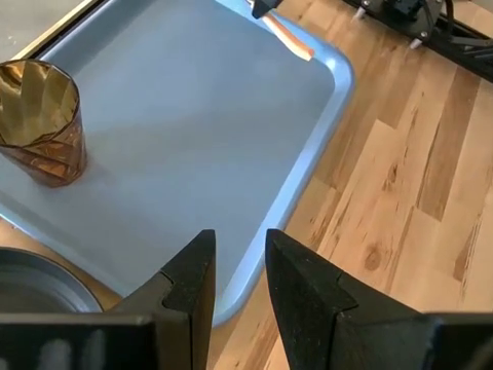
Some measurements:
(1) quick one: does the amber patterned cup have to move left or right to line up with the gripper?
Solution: right
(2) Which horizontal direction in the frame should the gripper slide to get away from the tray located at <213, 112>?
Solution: right
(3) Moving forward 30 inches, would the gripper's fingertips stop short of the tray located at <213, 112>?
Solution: No
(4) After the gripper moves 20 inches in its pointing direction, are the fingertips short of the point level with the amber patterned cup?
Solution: No
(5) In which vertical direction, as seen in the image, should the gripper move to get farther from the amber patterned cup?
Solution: down
